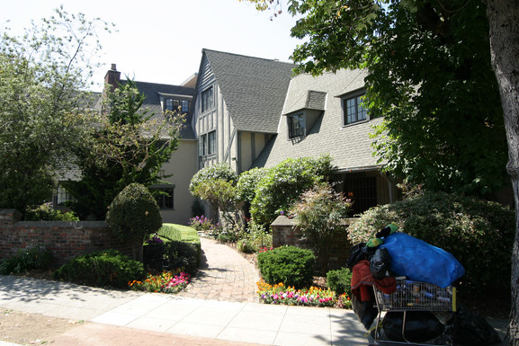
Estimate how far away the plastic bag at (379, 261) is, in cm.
425.4
